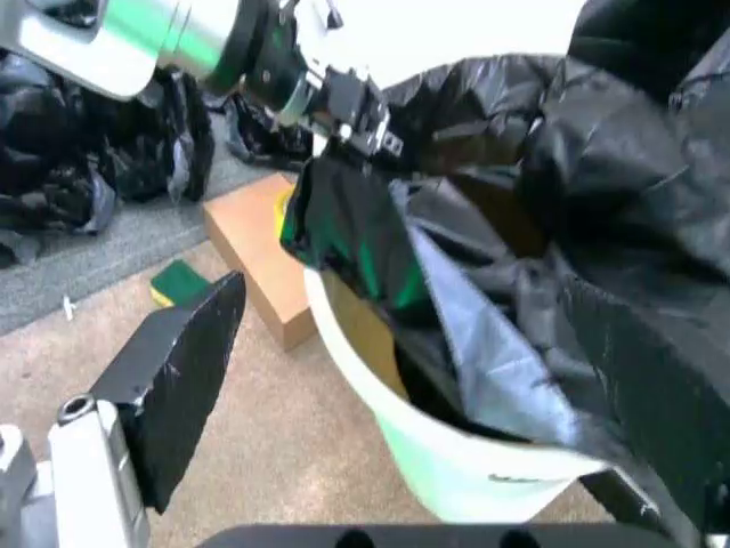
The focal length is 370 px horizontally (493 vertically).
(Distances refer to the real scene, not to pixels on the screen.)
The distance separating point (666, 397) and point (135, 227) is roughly 83 cm.
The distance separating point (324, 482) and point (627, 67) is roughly 50 cm.
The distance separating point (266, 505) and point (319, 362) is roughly 20 cm.
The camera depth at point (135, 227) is 73 cm.
